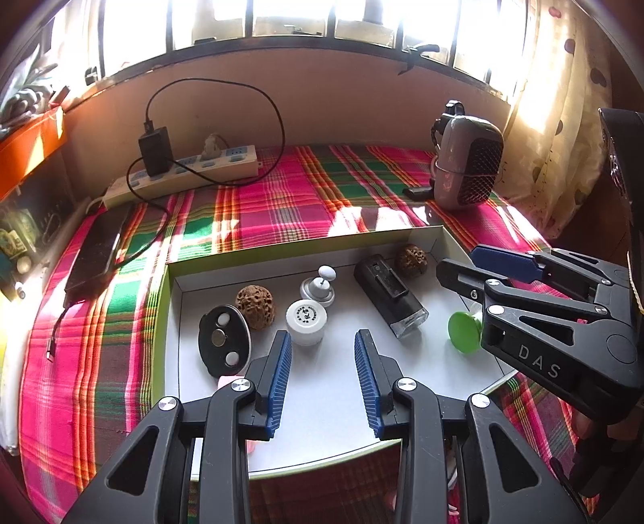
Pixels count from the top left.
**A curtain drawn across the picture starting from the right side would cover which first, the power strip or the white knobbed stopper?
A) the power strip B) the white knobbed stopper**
B)

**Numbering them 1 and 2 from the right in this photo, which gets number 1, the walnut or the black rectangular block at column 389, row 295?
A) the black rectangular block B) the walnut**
A)

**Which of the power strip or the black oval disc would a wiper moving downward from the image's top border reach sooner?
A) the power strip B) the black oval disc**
A)

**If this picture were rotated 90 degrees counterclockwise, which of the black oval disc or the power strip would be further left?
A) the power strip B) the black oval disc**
A)

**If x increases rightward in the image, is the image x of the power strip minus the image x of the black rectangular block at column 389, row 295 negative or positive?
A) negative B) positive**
A)

